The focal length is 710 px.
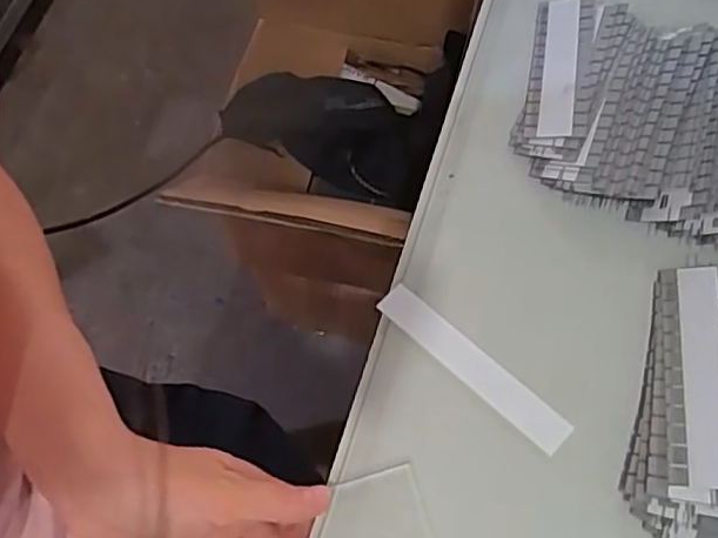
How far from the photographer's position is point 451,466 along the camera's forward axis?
0.377 m

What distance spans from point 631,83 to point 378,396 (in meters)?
0.261

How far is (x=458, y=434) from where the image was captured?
382 millimetres

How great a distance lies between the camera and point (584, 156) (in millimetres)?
435

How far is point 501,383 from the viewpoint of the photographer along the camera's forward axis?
39.1 centimetres

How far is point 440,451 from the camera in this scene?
380mm

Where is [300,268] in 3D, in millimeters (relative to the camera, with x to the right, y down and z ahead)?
(-84, -1, 1011)

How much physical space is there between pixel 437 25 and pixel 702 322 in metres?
0.585

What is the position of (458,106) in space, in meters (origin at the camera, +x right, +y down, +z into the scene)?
(0.066, -0.108, 0.465)

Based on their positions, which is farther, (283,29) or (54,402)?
(283,29)

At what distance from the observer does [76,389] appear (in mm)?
355

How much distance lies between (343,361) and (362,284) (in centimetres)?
27.1

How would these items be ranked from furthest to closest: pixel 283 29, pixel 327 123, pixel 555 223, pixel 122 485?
pixel 283 29, pixel 327 123, pixel 555 223, pixel 122 485

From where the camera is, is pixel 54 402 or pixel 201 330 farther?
pixel 201 330

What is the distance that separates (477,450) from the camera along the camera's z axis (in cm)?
37.9

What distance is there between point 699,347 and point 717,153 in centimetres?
12.2

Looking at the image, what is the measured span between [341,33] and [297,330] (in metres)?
0.543

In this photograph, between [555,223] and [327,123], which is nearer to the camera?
[555,223]

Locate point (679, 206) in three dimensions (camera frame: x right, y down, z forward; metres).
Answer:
(0.190, -0.037, 0.413)

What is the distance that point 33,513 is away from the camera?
1.301ft

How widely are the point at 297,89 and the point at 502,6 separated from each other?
0.388 metres

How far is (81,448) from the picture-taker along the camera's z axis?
0.330 metres

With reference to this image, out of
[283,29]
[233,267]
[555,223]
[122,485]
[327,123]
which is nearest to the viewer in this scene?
[122,485]
